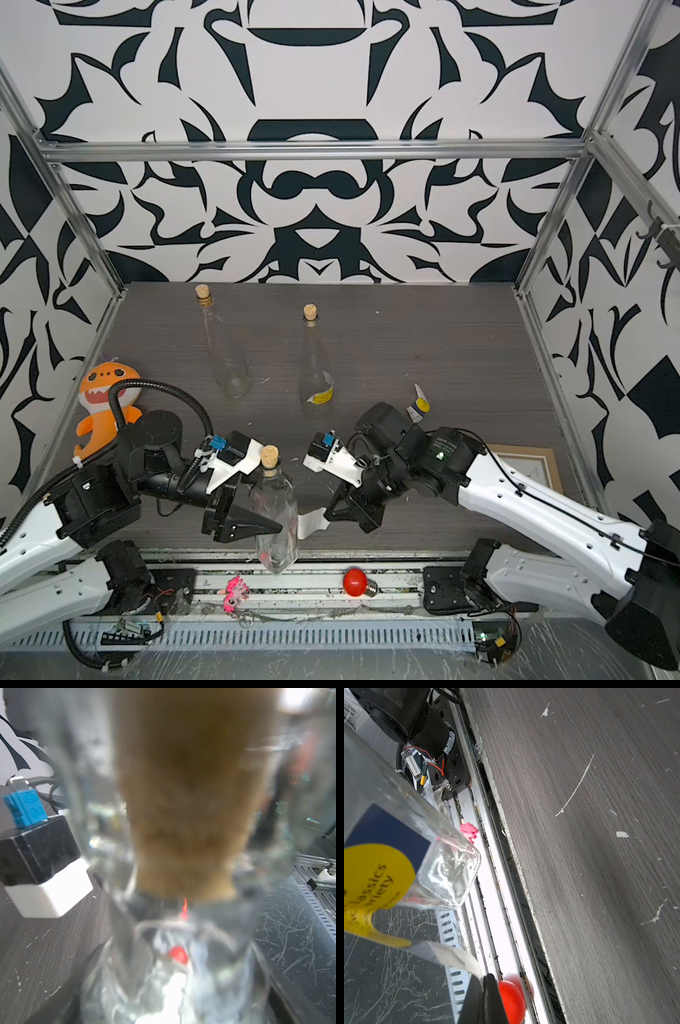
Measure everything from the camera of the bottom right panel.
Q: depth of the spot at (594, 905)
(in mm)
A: Roughly 231 mm from the viewpoint.
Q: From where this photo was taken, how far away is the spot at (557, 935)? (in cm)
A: Maybe 23.9 cm.
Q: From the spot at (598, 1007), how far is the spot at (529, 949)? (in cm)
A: They're about 8.2 cm apart.
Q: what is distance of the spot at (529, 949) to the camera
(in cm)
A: The camera is 25.2 cm from the spot at (529, 949).
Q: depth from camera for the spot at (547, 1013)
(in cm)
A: Close to 22.9 cm.
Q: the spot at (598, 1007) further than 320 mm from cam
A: no
